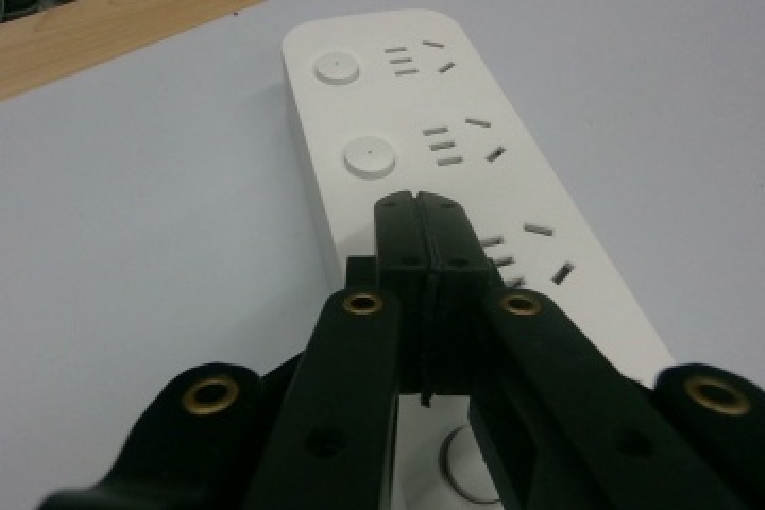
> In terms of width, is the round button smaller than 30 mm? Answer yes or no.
Yes.
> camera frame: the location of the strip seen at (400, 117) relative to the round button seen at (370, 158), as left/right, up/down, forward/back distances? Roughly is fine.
Right by 9 mm / up by 15 mm / forward by 13 mm.
